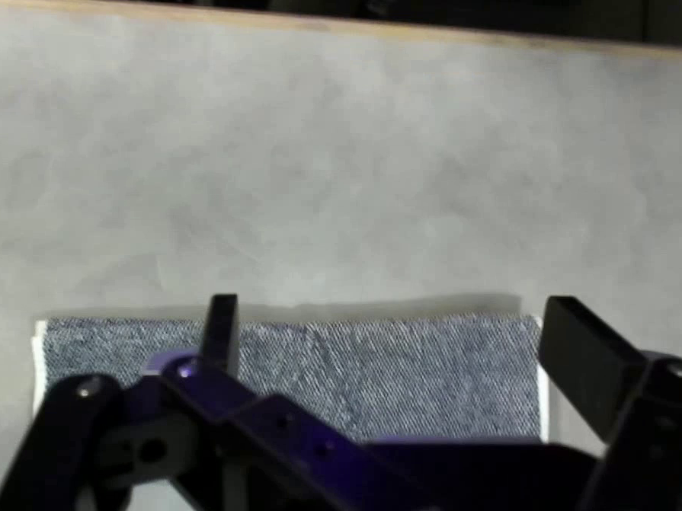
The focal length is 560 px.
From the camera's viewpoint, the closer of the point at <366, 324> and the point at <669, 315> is the point at <366, 324>.
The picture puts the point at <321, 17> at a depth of forty-six centimetres.
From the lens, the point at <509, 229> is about fifty-one centimetres away.
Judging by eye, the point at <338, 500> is seven centimetres from the camera.
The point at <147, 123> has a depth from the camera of forty-four centimetres.
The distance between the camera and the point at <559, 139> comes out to fifty-one centimetres.
